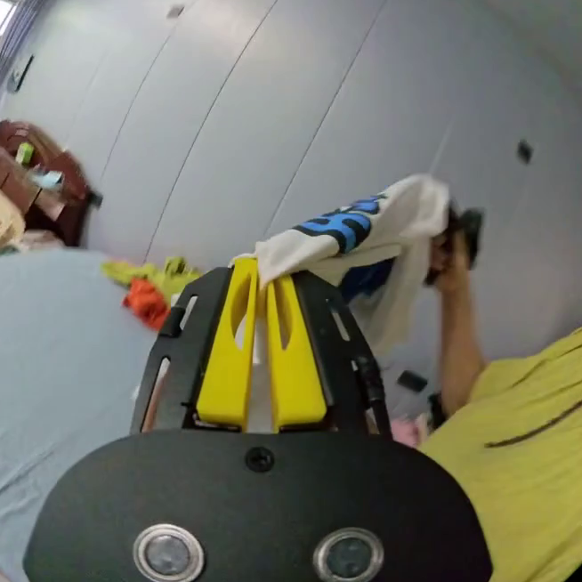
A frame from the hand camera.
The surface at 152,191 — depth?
1130 mm

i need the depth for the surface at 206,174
1088 mm

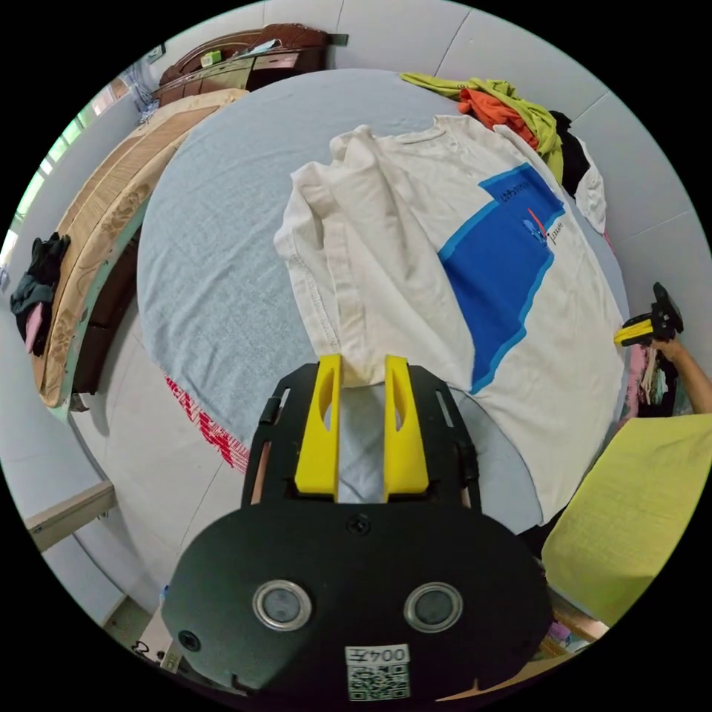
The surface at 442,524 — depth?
45 mm

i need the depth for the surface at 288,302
190 mm

